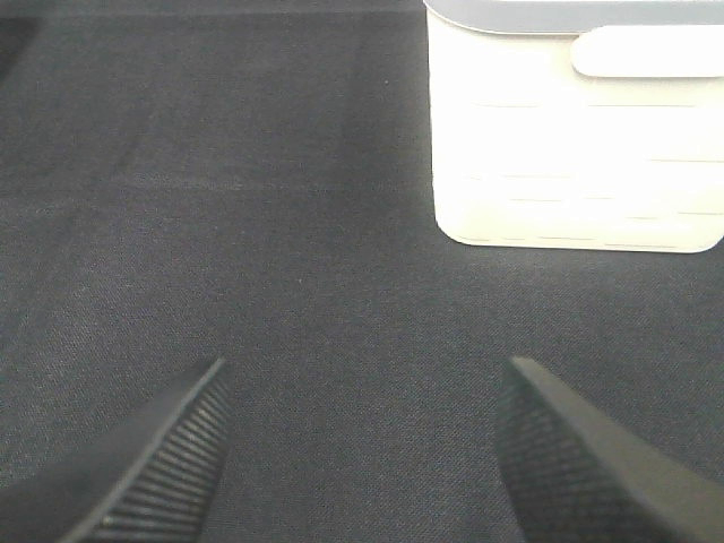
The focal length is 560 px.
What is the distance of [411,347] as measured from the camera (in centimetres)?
38.5

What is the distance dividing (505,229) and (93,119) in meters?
0.410

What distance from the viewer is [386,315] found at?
1.322 ft

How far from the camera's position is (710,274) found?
40.9 cm

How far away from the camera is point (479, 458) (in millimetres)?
337

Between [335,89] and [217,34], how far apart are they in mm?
175

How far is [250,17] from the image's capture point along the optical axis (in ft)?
2.159

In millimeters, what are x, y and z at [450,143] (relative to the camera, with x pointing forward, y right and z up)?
(368, 58, 71)

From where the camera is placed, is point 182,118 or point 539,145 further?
point 182,118

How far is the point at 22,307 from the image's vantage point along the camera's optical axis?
0.425m

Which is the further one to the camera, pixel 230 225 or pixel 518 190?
pixel 230 225

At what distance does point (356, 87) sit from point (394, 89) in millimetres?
38

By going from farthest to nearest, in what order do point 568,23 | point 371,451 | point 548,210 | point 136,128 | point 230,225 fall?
point 136,128, point 230,225, point 548,210, point 371,451, point 568,23

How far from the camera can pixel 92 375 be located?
387 mm

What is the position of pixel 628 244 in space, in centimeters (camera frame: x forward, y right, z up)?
(41.7, 19.5, 0.5)

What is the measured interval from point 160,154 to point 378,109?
20.8 cm

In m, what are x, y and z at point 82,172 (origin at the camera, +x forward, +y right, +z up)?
(0.512, -0.251, 0.071)

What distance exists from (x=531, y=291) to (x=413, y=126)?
20.2 centimetres

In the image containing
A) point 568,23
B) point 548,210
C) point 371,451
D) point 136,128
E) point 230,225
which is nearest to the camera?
point 568,23

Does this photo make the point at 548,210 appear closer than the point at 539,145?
No

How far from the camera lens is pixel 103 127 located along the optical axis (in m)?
0.550

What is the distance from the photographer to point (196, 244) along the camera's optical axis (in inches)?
17.82

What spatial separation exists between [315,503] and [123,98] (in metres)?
0.444
